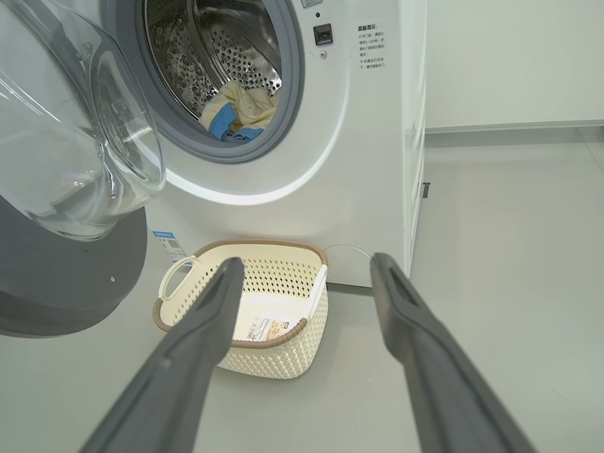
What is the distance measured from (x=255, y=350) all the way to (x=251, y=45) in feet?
2.40

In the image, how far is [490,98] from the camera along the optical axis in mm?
995

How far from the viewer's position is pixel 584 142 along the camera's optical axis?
101.3cm

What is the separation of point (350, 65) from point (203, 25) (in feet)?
1.99

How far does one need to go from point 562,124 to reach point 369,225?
866 mm

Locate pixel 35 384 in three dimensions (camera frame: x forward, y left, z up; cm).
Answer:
(67.3, 58.7, -34.7)

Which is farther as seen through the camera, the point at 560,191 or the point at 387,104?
the point at 560,191

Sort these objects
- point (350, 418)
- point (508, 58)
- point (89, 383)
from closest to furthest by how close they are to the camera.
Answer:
point (350, 418) → point (89, 383) → point (508, 58)

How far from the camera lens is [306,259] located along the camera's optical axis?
632 mm

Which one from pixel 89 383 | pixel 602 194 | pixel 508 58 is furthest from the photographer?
pixel 508 58

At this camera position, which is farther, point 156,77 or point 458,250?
point 458,250

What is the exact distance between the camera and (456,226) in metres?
0.81

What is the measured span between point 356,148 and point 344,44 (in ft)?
0.43

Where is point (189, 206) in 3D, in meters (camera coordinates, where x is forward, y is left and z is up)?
(0.683, 0.237, 0.043)

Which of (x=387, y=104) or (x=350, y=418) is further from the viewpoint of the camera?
(x=350, y=418)

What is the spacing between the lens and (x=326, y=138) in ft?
1.63

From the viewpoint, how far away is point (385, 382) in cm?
52.3

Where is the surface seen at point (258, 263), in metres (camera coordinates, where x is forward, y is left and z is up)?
(0.694, 0.095, -0.079)

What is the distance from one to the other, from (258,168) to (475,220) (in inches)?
22.58

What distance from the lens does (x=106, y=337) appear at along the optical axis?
0.75 metres

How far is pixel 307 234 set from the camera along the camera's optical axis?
0.62 metres

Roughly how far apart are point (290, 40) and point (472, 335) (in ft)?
1.84

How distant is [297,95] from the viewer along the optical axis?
476mm
